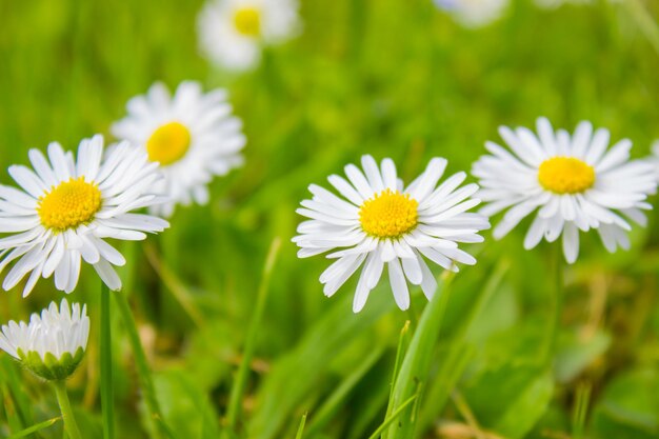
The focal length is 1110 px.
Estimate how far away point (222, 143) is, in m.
0.18
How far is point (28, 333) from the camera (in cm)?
12.6
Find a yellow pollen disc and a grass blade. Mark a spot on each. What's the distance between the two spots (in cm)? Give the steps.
Yellow pollen disc: pixel (70, 204), depth ≈ 13.6 cm
Grass blade: pixel (252, 338), depth ≈ 14.5 cm
Difference across the image ≈ 2.8 cm
Depth difference = 14.5 - 13.6 = 0.9 cm
Distance = sqrt(difference across the image^2 + depth difference^2) = sqrt(2.8^2 + 0.9^2) = 2.9 cm
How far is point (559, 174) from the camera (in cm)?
14.8
